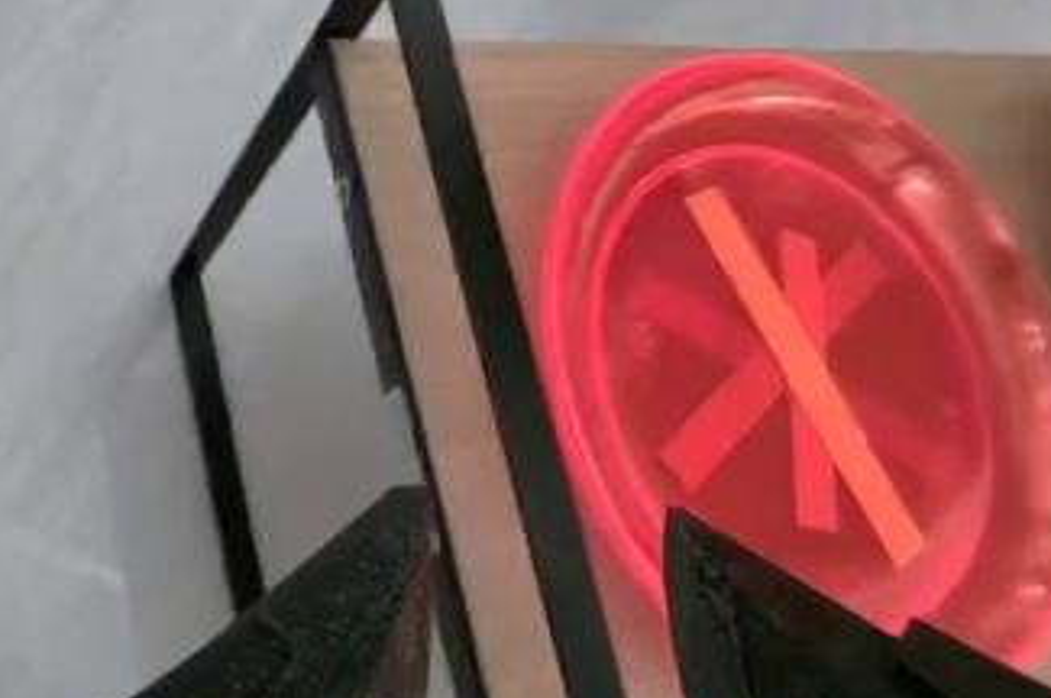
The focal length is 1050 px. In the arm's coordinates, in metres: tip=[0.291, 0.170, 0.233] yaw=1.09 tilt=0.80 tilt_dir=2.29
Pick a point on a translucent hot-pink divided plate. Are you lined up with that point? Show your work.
Translucent hot-pink divided plate: at (816, 357)
Going straight down, the gripper lands at: (189, 669)
Offset right in the image ≈ 0.119 m
Offset up in the image ≈ 0.066 m
Image right, in the arm's axes = (cos(yaw), sin(yaw)) = (cos(1.09), sin(1.09)) = (0.462, 0.887)
Image up, in the arm's axes = (-sin(yaw), cos(yaw)) = (-0.887, 0.462)
Move = offset right × image right + offset up × image up = 0.119 × (0.462, 0.887) + 0.066 × (-0.887, 0.462) = (-0.004, 0.136) m
New position = tip + move = (0.291, 0.170) + (-0.004, 0.136) = (0.287, 0.306) m
Distance to move = √((-0.004)² + 0.136²) = 0.136 m
Lined up (within 0.02 m)? 0.136 ≥ 0.02, so no
